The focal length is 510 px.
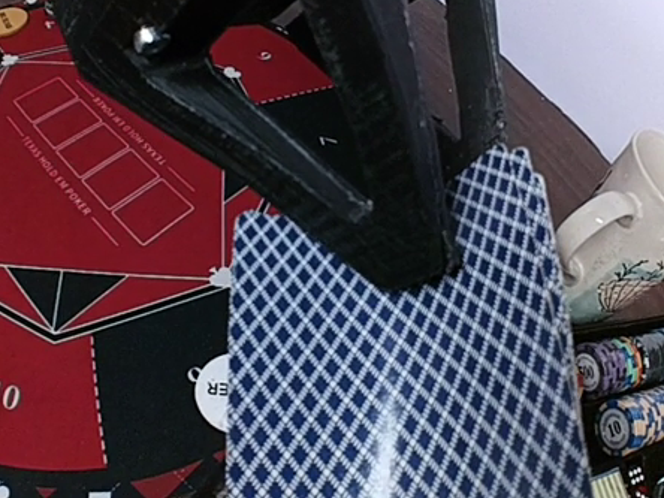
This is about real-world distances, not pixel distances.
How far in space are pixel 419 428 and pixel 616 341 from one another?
0.297 m

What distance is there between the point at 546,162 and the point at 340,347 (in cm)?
44.2

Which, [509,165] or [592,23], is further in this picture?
[592,23]

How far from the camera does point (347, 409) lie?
0.263ft

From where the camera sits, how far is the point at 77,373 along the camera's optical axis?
0.256 m

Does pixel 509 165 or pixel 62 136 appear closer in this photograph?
pixel 509 165

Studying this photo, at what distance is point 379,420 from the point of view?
0.256 ft

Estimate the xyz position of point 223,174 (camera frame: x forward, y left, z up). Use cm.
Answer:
(35.7, 7.8, 5.3)

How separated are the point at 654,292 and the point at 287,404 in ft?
1.435

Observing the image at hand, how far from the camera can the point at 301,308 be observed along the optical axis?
90 millimetres

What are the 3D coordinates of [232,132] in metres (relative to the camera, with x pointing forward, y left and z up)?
(0.087, 0.018, 0.020)

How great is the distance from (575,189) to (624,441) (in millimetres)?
261

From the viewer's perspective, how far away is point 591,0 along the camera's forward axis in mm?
454

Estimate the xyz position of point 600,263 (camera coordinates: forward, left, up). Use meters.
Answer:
(0.305, -0.177, -0.013)

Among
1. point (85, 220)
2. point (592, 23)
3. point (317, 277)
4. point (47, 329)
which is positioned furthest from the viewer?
point (592, 23)

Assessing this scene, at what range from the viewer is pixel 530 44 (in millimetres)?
539

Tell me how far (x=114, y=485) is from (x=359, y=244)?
8.75 inches

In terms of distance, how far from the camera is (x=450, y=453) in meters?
0.072

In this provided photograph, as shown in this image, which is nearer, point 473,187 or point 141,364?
point 473,187

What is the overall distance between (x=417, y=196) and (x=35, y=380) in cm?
25.9

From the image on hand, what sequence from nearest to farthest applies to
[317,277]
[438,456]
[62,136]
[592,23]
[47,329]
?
[438,456] < [317,277] < [47,329] < [62,136] < [592,23]

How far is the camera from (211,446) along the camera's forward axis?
0.255 m

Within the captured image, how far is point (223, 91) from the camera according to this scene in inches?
3.68
